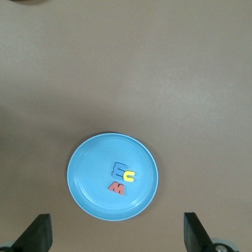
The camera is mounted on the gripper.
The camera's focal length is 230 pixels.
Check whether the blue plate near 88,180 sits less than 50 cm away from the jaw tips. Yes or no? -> Yes.
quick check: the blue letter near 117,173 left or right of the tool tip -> Left.
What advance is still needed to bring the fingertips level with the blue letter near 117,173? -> 331 mm.
